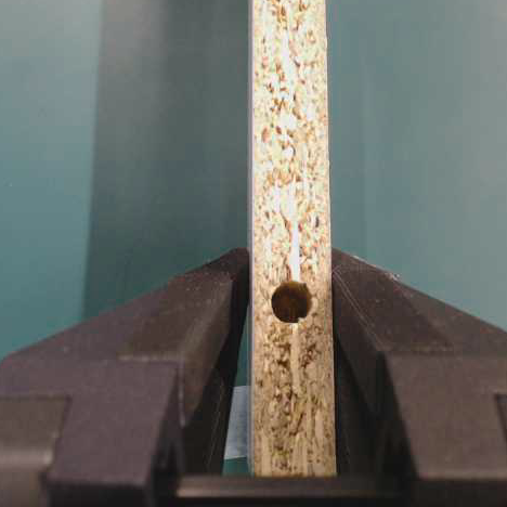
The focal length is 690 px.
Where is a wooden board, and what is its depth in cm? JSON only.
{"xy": [291, 151], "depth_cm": 13.4}
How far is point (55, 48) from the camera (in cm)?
19.1
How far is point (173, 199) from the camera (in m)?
0.185
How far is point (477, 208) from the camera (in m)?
0.190
